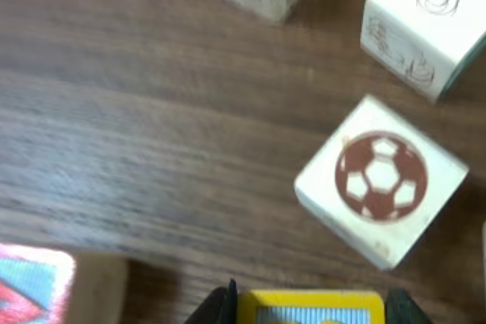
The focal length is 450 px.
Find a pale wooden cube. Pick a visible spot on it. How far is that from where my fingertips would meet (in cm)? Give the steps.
Where the fingertips would meet: pixel (310, 310), depth ≈ 9.5 cm
Pale wooden cube: pixel (379, 180), depth ≈ 10.5 cm
Ahead = object depth - fingertip depth = 10.5 - 9.5 = 1.0 cm
Right of the fingertips ≈ 1.6 cm
Down from the fingertips ≈ -2.6 cm
Straight-line distance = √(ahead² + right² + down²) = √(1.0² + 1.6² + (-2.6)²) = 3.2 cm
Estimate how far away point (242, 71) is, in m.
0.147
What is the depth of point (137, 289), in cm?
13.1
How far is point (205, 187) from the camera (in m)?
0.138
